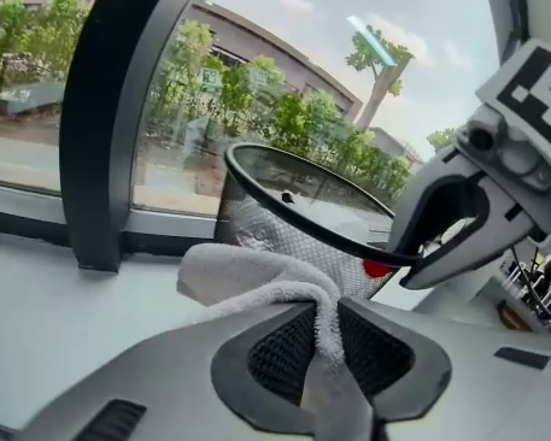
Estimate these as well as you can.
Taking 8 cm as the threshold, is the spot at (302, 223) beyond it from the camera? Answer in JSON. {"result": true}
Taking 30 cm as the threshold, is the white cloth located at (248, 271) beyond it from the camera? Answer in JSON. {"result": false}
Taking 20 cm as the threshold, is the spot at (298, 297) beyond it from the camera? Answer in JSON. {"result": false}
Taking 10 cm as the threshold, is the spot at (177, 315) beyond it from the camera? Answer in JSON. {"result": true}
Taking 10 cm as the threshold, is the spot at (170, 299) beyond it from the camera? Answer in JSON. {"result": true}
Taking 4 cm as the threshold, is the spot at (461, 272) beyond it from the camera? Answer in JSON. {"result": true}
